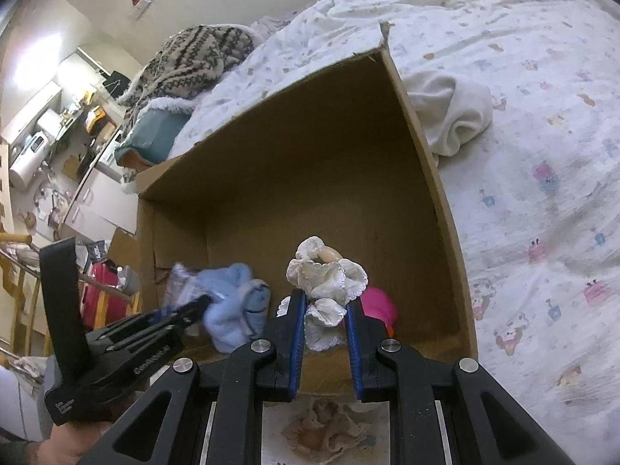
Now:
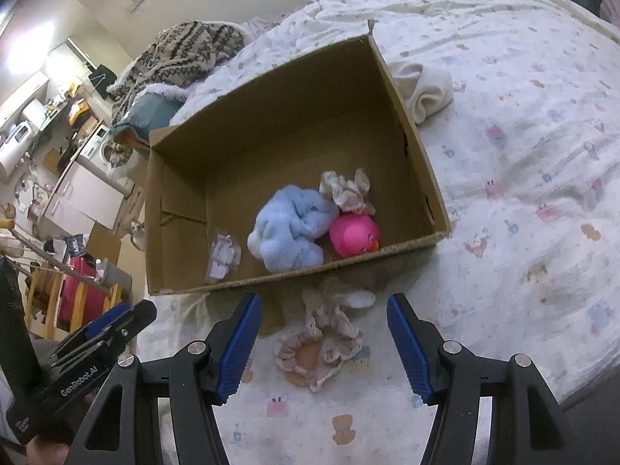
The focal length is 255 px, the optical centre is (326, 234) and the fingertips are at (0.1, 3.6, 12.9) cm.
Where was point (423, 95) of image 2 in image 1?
[457, 122]
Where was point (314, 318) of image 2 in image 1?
[316, 412]
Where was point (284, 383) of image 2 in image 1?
[289, 452]
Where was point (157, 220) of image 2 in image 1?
[150, 277]
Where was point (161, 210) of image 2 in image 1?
[155, 266]
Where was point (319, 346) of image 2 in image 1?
[323, 431]
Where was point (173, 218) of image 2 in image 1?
[169, 273]
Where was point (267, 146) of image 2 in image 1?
[270, 185]
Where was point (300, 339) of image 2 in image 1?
[302, 426]
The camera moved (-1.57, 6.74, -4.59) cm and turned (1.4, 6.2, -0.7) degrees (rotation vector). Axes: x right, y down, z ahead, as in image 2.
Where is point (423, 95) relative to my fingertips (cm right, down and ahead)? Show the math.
Match in image 1: (457, 122)
Lens distortion: too large to triangulate
Depth ≈ 24.7 cm
Right of the camera ≈ 11.2 cm
Down from the camera ≈ -16.0 cm
Offset = (right, down, depth) - fingertips = (11.2, -16.0, 24.7) - (0.1, 3.6, 12.9) = (11.1, -19.6, 11.8) cm
If I closed now, would that point be between the fingertips? no
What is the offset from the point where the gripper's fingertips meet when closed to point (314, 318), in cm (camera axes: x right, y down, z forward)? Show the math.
Match in image 1: (316, 412)
Lens distortion: too large to triangulate
Depth ≈ 19.5 cm
Right of the camera ≈ -0.9 cm
Down from the camera ≈ 6.7 cm
Offset = (right, down, depth) - fingertips = (-0.9, 6.7, 19.5) - (0.1, 3.6, 12.9) = (-1.0, 3.1, 6.6) cm
If I closed now, would that point be between the fingertips? no
